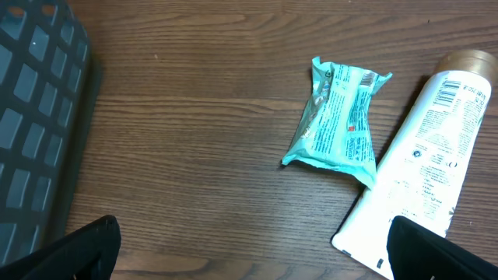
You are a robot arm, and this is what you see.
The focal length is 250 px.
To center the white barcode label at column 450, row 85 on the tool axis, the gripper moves 17.3 cm right and 2.0 cm up.
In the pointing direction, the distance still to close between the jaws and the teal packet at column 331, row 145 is 12.4 cm.
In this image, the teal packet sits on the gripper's right.
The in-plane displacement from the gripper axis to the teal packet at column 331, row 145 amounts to 7.0 cm right and 2.7 cm down.
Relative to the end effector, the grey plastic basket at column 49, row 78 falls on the left.
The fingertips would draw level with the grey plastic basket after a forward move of 13.2 cm.
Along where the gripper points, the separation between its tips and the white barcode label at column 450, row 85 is 14.4 cm.
